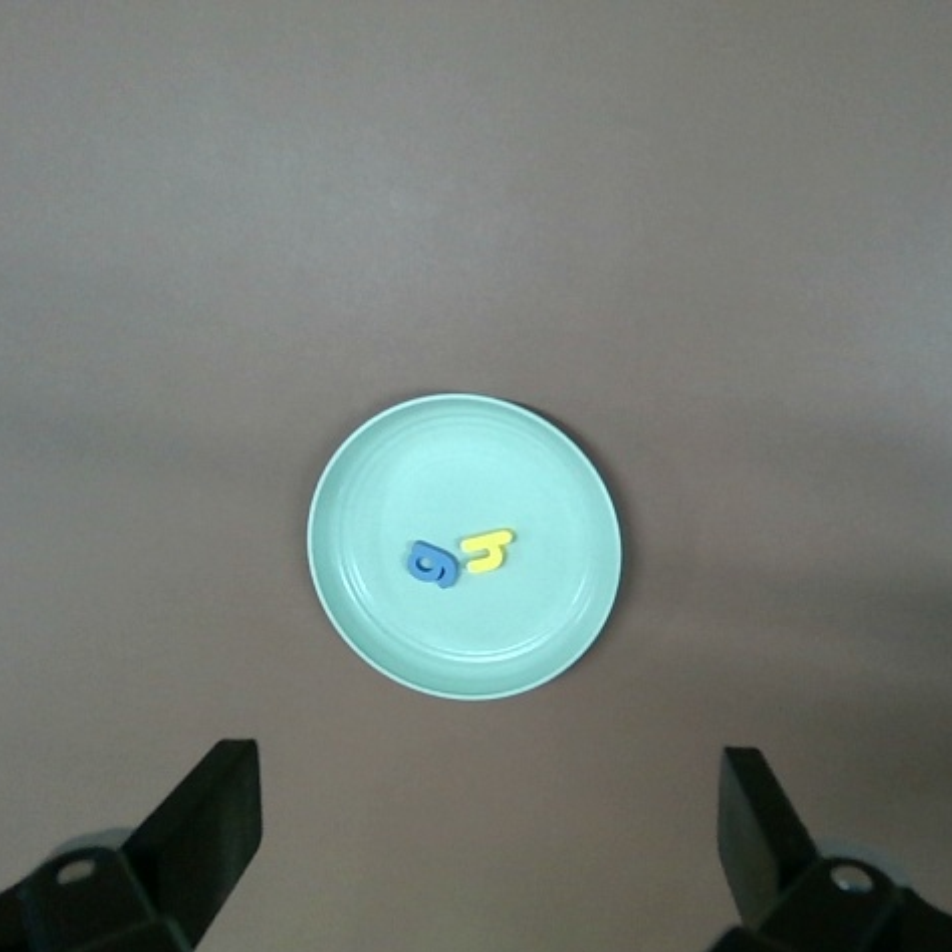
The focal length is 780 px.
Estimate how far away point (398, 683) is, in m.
0.541
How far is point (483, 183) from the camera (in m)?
0.464
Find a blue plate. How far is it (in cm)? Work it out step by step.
Position in the image: (442, 470)
Edges: (351, 435), (576, 659)
Size in the image = √((576 - 351)² + (659 - 435)²) = 317 px
True size ≈ 20.0 cm
Distance from the camera = focal length · true size / size in the image = 780 · 20.0 / 317 = 49.2 cm
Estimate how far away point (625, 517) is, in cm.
49.9
